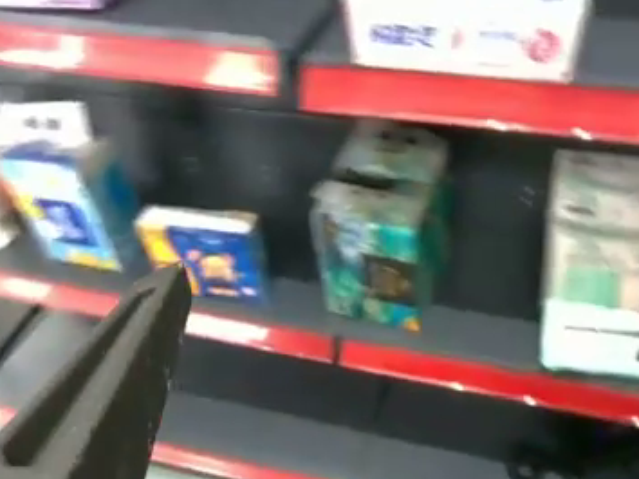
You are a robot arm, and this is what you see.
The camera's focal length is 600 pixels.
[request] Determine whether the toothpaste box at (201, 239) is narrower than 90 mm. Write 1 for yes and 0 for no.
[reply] 0
